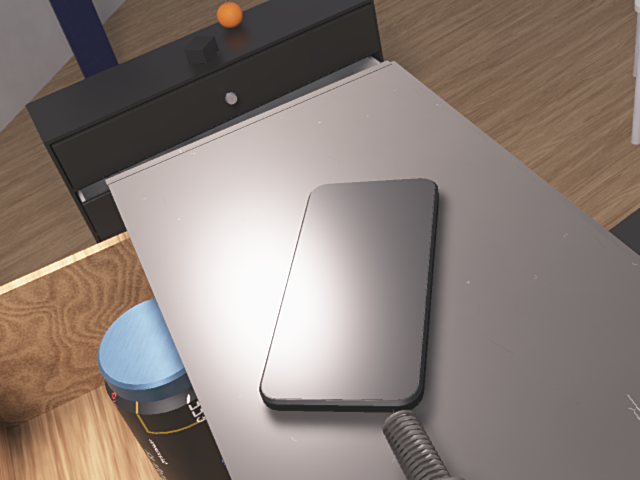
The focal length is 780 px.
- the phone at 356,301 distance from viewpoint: 386 millimetres.
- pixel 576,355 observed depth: 346 millimetres.
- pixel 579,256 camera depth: 389 millimetres.
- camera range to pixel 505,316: 371 millimetres.
